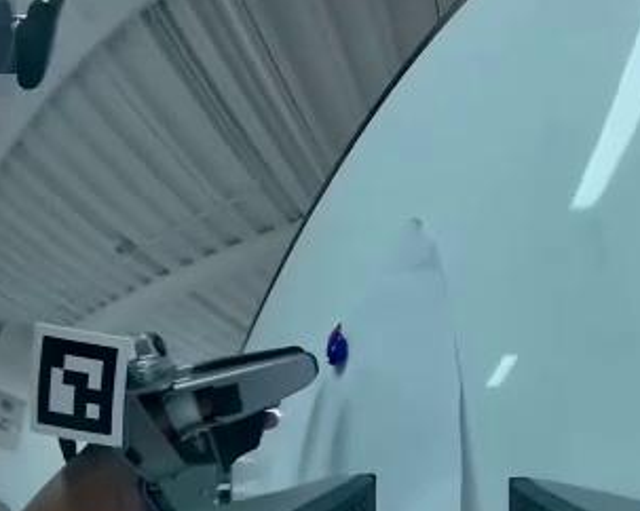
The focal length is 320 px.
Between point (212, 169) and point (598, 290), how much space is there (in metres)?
2.06

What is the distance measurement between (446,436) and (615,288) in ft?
0.35

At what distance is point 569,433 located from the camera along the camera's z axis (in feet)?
0.25

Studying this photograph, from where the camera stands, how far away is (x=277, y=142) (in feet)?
6.01

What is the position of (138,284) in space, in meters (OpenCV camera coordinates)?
(-1.485, 0.179, 2.641)

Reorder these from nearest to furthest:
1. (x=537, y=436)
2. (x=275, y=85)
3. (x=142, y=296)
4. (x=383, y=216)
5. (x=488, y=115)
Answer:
(x=537, y=436) → (x=488, y=115) → (x=383, y=216) → (x=275, y=85) → (x=142, y=296)

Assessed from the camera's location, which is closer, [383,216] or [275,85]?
[383,216]

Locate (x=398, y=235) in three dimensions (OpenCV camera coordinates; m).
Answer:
(0.059, -0.017, 0.243)

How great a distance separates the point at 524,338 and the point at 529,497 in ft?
0.23

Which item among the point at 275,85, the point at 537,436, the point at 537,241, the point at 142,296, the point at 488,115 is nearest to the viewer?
the point at 537,436

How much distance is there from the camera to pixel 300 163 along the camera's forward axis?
6.266 ft

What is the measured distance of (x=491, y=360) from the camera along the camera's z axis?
125 millimetres

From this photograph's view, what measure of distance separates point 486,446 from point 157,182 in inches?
87.46

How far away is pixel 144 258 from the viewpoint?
8.014 ft

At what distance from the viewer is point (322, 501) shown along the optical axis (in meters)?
0.07

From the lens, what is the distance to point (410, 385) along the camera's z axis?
0.570 feet

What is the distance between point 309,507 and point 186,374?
0.548 feet

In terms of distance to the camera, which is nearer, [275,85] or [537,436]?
[537,436]

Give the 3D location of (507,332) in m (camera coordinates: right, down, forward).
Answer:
(0.082, 0.033, 0.121)

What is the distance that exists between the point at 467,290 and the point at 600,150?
0.10 m

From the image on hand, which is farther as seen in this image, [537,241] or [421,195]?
[421,195]

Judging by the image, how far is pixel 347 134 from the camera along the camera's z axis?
177.3cm

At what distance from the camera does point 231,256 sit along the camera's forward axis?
7.853 feet
